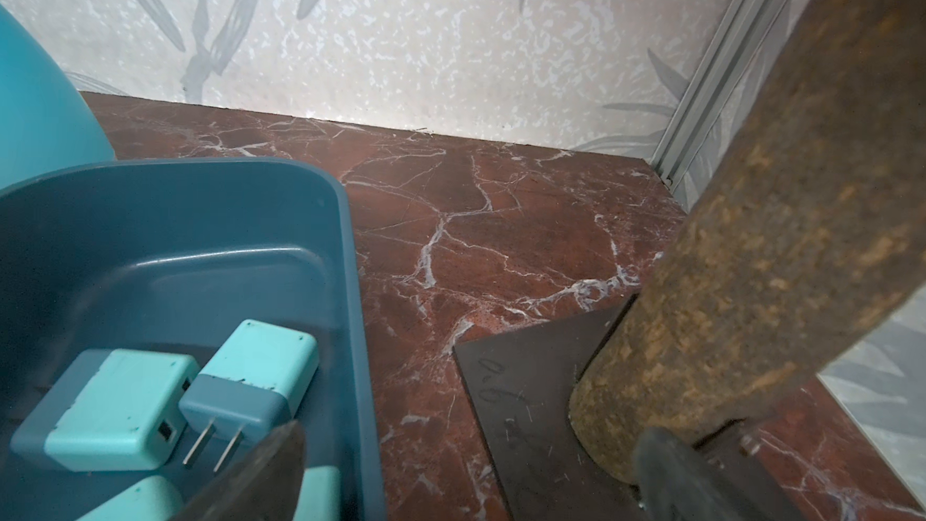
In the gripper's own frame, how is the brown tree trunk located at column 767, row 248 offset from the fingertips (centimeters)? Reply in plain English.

Move the gripper 7.8 centimetres right, 4.4 centimetres up and 2.0 centimetres forward.

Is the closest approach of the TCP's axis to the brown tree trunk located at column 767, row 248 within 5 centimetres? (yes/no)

no

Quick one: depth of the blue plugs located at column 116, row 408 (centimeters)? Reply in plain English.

I'd say 14.4 centimetres.

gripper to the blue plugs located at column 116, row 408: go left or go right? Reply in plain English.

It's left for the blue plugs located at column 116, row 408.

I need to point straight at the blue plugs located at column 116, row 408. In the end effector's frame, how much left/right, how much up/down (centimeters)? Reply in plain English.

The sideways and vertical offset from the gripper's axis to the blue plugs located at column 116, row 408 is 14.4 centimetres left and 3.4 centimetres down.

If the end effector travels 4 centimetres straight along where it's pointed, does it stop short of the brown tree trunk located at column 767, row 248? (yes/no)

no

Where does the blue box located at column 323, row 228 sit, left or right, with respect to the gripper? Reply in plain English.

Left!

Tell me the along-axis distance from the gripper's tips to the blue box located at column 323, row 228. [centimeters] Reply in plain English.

The blue box located at column 323, row 228 is 15.0 centimetres ahead.

